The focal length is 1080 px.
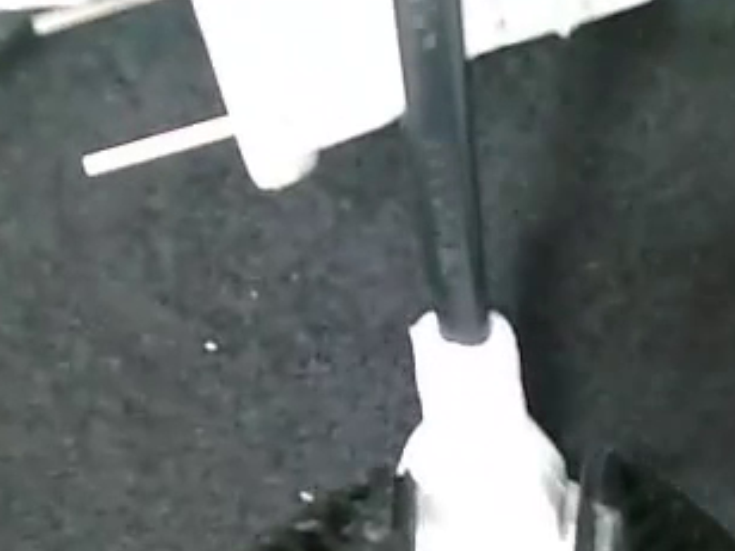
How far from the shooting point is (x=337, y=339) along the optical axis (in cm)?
12.3

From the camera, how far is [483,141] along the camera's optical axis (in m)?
0.109

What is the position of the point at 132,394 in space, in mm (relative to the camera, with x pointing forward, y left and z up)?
(131, 28, -14)

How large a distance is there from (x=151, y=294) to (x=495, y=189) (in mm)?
41

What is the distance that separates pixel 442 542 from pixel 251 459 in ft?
0.086

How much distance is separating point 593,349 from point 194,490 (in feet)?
0.176

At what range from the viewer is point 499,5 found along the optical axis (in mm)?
93

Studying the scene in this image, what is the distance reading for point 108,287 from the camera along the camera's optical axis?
0.408ft

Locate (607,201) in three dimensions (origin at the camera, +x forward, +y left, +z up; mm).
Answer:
(110, -25, 8)

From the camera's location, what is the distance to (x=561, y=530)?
121 mm

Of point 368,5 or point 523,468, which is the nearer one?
point 368,5

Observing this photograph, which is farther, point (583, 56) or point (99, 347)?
point (99, 347)

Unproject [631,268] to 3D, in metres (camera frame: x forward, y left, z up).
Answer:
(0.113, -0.028, 0.001)

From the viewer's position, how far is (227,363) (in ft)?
0.418

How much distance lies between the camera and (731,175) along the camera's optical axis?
0.107m

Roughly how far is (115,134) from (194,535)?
55 mm

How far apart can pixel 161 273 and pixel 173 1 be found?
0.099ft

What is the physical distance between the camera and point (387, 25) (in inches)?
3.58

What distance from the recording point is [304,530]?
11.5 centimetres

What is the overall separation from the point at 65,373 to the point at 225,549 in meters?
0.031

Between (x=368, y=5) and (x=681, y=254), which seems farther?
(x=681, y=254)
